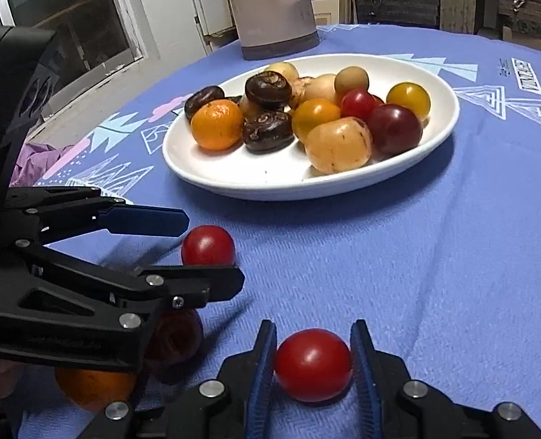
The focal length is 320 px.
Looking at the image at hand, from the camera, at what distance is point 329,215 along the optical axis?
0.195 metres

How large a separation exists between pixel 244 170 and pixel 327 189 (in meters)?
0.088

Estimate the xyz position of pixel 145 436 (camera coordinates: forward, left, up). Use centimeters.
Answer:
(6.1, 3.4, -5.3)

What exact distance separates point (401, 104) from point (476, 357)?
0.624 feet

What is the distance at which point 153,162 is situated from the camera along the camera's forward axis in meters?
0.319

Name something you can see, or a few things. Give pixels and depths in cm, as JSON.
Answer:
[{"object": "white plate", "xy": [296, 183], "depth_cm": 16.8}, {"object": "red tomato", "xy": [208, 246], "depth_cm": 16.6}]

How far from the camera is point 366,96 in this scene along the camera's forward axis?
0.206 m

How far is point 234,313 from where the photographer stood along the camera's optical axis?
0.160m

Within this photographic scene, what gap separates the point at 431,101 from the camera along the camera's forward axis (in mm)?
238

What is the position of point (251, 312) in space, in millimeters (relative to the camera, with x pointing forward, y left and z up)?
(158, 10, -48)

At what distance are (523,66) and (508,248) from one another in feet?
1.433

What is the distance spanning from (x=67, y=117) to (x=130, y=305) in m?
1.369

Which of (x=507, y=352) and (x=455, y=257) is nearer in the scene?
(x=507, y=352)

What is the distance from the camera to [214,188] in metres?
0.190

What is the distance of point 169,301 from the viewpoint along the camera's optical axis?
0.118m

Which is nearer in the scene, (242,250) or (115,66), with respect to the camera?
(242,250)

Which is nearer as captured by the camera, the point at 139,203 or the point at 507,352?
the point at 507,352

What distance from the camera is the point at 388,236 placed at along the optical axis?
17.1 centimetres
